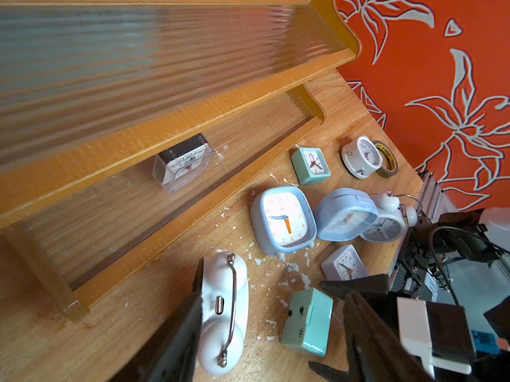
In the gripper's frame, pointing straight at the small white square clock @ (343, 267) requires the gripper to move down.
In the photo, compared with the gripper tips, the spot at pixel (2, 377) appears lower.
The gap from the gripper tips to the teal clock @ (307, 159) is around 34.4 cm.
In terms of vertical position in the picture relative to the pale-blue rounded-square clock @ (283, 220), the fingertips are further down.
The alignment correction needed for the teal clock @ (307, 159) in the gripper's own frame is 7.1 cm right and 7.7 cm down.
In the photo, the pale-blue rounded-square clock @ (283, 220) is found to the right of the gripper.
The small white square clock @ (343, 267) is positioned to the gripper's right.
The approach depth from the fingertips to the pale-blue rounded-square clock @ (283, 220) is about 20.9 cm.
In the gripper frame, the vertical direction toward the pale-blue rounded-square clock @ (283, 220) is down.
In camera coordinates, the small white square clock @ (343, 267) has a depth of 35.5 cm.
